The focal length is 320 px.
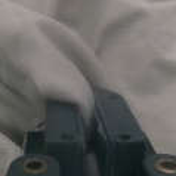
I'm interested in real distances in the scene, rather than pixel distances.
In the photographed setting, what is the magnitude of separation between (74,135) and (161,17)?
16.0 cm

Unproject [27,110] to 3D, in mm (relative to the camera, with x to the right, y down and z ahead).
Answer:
(-26, 9, 136)

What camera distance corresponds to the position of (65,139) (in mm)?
77

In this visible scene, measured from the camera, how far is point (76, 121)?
3.31 inches

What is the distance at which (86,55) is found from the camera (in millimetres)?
121

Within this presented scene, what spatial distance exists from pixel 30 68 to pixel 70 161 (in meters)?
0.039

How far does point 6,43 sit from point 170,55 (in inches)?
4.53

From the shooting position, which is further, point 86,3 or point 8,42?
point 86,3

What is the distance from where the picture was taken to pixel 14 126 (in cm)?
13.4

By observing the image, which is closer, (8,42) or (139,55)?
(8,42)

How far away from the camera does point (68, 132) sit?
7.9cm

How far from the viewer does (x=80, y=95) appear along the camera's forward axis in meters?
0.095

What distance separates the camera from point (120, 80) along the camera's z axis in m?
0.183

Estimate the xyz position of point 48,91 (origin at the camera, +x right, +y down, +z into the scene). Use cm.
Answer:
(-1.2, 0.1, 9.5)

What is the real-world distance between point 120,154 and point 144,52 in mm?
127

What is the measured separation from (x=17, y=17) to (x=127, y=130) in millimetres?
66

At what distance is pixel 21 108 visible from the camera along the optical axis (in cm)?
13.7

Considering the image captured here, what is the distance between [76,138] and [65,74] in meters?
0.030

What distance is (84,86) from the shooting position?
0.100m

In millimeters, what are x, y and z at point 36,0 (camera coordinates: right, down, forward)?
(-29, -48, 177)
